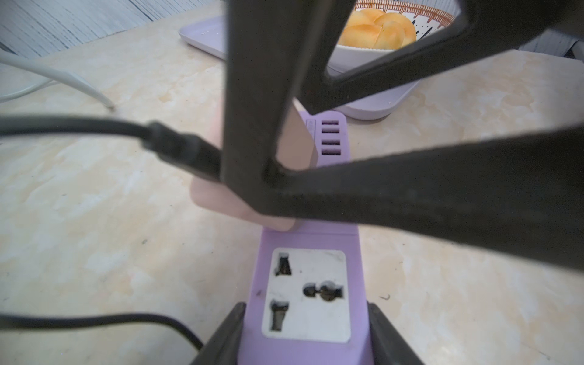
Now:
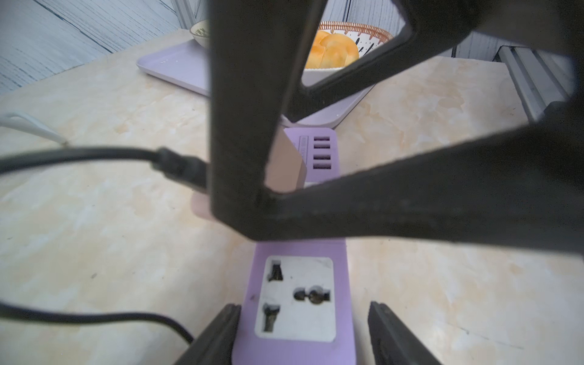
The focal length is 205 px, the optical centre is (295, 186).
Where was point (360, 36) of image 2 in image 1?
[417, 18]
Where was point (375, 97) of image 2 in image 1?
[430, 87]
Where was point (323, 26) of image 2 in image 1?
[374, 4]
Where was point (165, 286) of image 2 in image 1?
[215, 261]
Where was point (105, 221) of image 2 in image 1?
[153, 188]
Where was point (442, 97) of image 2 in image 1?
[508, 93]
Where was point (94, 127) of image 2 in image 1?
[138, 93]
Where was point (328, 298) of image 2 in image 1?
moved
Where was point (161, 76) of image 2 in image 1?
[202, 47]
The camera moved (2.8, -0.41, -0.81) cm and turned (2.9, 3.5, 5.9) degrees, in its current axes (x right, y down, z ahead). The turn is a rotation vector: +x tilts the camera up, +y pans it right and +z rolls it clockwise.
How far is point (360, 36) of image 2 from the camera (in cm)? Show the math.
In image 1: (417, 18)
Lens distortion: small, but non-square pixels can throw off triangulation
Depth by eye: about 30.5 cm
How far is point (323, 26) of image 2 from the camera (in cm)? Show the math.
In image 1: (374, 4)
Lens distortion: small, but non-square pixels can throw off triangulation
Depth by eye: about 32.5 cm
